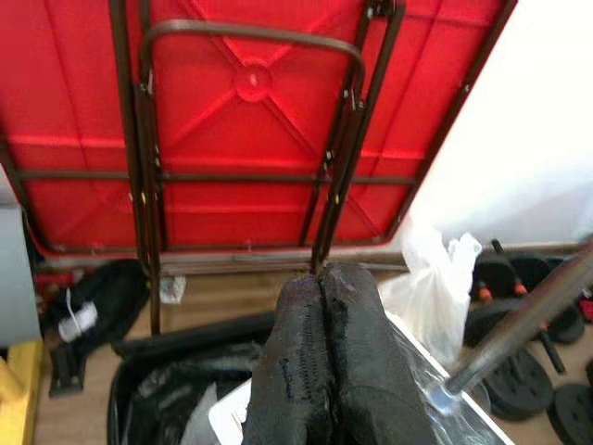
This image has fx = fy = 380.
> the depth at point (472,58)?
Approx. 73.7 cm.
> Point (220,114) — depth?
Approx. 67.9 cm.
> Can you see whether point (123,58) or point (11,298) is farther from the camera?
Point (11,298).
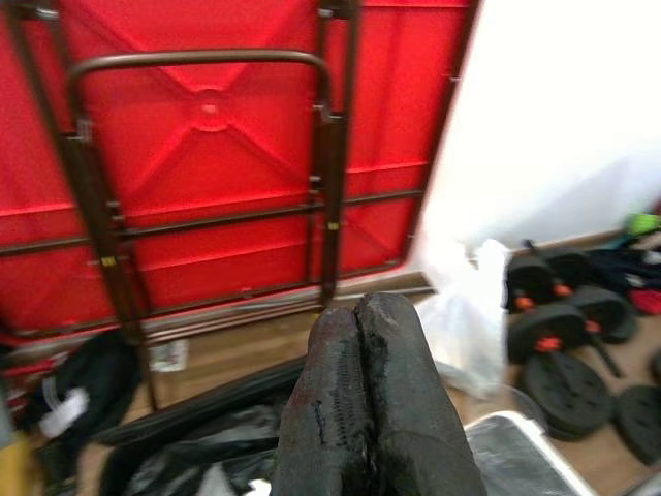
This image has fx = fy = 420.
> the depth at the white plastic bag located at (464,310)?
Approx. 98.4 cm.
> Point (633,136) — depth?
Approx. 117.9 cm.
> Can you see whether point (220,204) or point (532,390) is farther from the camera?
Point (532,390).
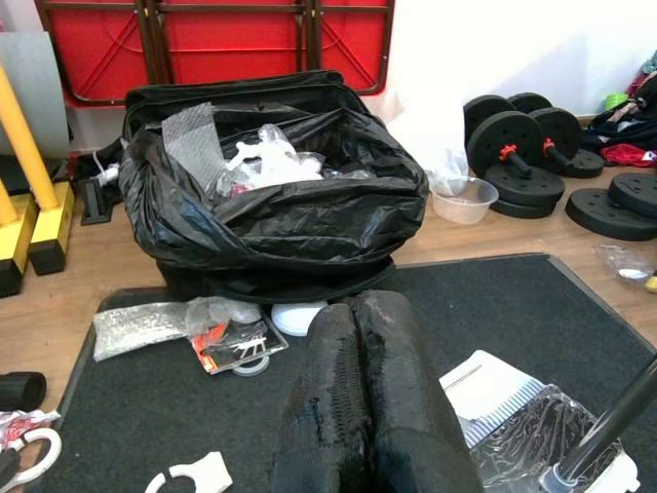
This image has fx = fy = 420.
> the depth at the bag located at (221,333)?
Approx. 67.8 cm.
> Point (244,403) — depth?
Approx. 59.0 cm.
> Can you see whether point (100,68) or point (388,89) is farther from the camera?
Point (388,89).
